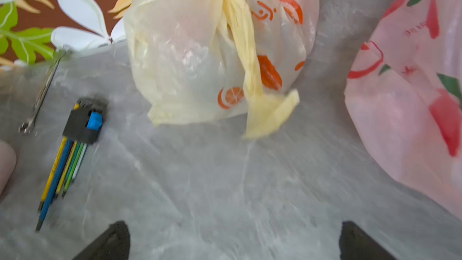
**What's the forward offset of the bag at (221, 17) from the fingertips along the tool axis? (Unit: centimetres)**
roughly 15.6 centimetres

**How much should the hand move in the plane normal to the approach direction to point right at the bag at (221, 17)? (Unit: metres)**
0.011 metres left / 0.067 metres up

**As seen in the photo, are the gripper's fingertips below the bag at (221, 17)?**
yes

